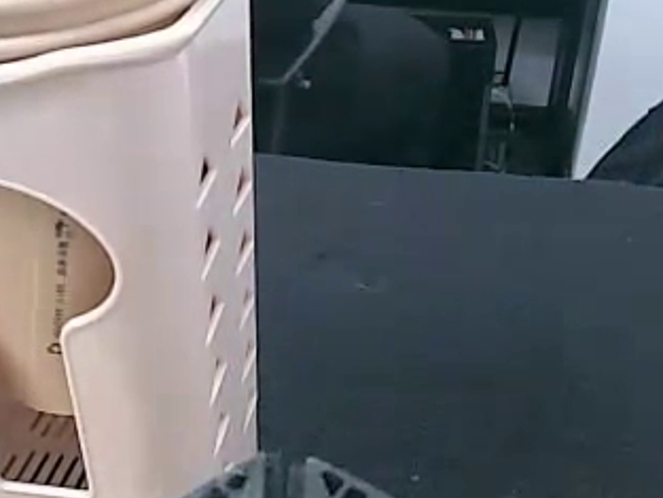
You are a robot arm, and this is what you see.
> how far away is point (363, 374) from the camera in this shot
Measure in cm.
33.1 centimeters
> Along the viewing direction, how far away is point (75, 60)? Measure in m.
0.158 meters
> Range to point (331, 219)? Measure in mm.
426 millimeters
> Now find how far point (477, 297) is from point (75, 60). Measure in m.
0.241 meters
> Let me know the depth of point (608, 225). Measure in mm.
418 millimeters
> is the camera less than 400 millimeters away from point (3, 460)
Yes
